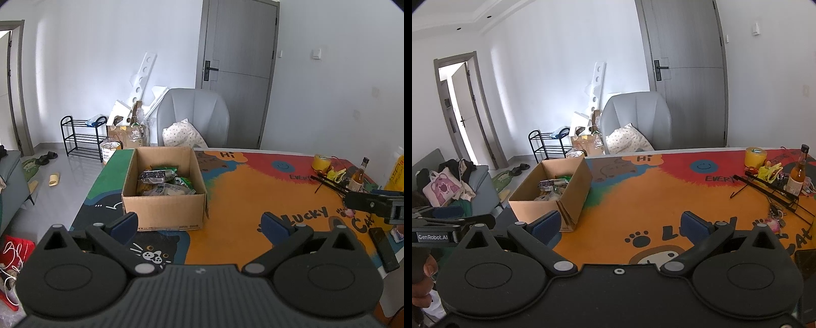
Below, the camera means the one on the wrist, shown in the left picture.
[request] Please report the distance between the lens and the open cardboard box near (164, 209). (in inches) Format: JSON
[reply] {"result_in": 13.7}
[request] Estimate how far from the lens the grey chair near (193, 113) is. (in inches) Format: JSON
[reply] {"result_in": 50.3}
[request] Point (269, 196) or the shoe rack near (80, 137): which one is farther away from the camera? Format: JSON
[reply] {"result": "shoe rack near (80, 137)"}
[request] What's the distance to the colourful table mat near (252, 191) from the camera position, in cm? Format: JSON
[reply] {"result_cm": 54.2}
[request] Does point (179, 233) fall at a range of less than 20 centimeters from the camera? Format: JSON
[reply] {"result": false}
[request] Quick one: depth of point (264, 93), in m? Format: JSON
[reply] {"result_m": 2.074}
